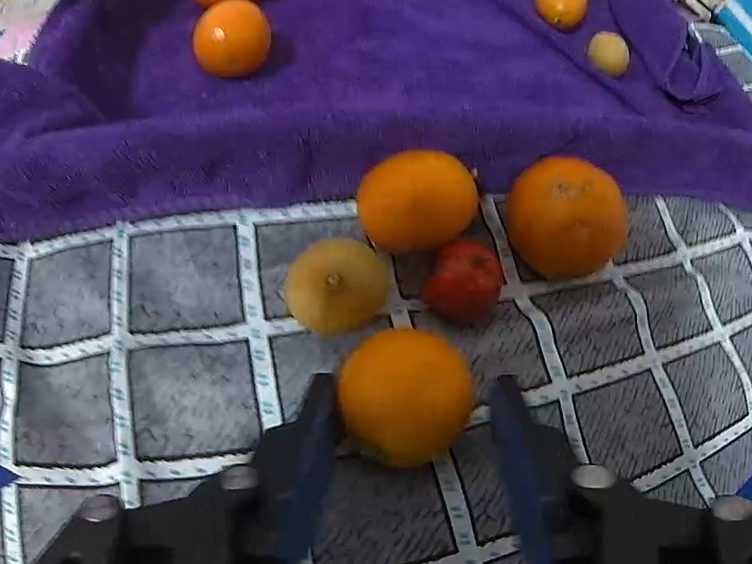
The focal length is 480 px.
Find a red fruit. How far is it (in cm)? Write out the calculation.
Position in the image: (462, 280)
Edges: (446, 320), (484, 244)
Apparent size = √((484 − 446)² + (320 − 244)²) = 85 px
Real size ≈ 2.5 cm
Depth = focal length × real size ÷ apparent size = 480 × 2.5 ÷ 85 = 14.1 cm
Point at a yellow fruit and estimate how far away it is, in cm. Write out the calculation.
Position in the image: (335, 283)
Edges: (283, 287), (389, 287)
Apparent size = 389 − 283 = 106 px
Real size ≈ 2.9 cm
Depth = focal length × real size ÷ apparent size = 480 × 2.9 ÷ 106 = 13.1 cm
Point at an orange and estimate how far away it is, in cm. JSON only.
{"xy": [404, 395], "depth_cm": 10.4}
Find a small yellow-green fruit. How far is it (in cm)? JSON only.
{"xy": [609, 52], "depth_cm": 21.5}
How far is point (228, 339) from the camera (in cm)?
12.7
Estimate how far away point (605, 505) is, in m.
0.068
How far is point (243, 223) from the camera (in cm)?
14.5
